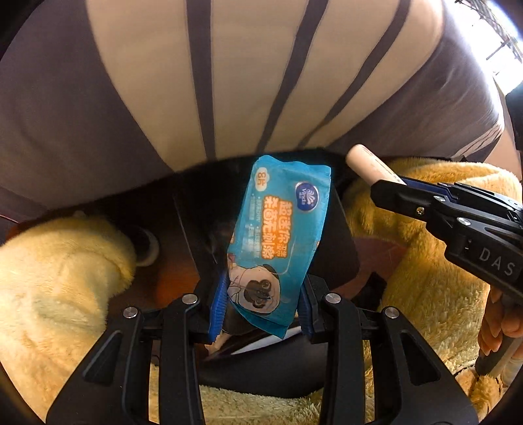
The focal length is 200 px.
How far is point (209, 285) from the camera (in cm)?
8.7
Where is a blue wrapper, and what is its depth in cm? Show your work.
Location: (275, 241)
Edges: (234, 231), (313, 254)
Size in the image = √((313 − 234)² + (254 − 231)²) = 82 px
Real size ≈ 3.9 cm
Distance from the camera = focal length × real size / size in the image = 200 × 3.9 / 82 = 9.5 cm
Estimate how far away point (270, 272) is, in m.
0.092
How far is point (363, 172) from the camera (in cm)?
12.5
